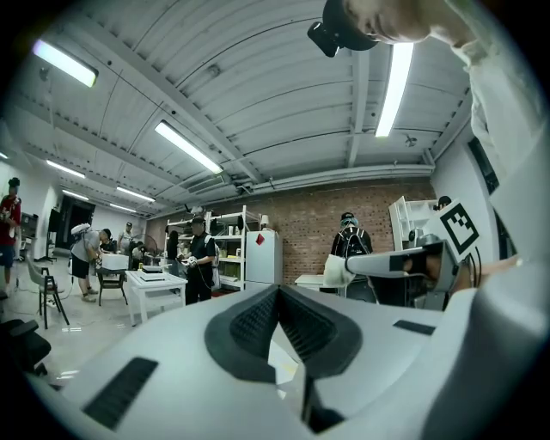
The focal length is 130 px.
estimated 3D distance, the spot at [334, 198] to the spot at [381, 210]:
0.94 metres
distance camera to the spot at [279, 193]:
2.90 metres
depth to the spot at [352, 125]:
1.40 metres
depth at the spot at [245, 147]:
2.07 metres
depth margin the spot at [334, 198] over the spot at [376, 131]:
1.28 metres
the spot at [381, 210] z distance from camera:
2.07 metres
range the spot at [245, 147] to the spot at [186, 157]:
1.23 metres
